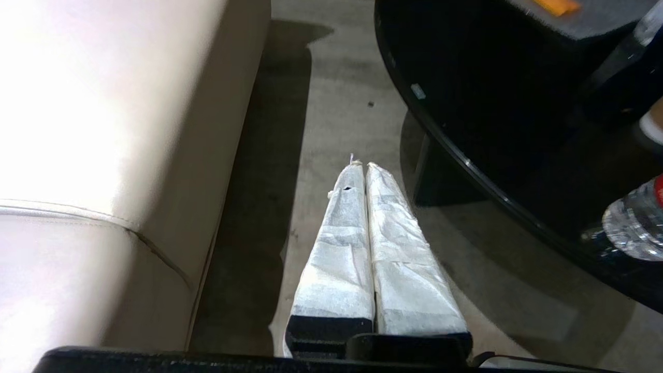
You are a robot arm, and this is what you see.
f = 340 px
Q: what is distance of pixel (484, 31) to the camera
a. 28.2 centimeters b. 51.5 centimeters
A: b
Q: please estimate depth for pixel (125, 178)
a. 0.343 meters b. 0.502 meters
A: a
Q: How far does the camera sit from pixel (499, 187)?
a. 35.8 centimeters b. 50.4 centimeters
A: a
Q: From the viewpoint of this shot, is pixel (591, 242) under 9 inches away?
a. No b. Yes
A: a
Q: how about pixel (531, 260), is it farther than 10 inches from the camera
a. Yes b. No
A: a
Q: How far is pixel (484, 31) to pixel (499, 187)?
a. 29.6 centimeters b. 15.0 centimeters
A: a
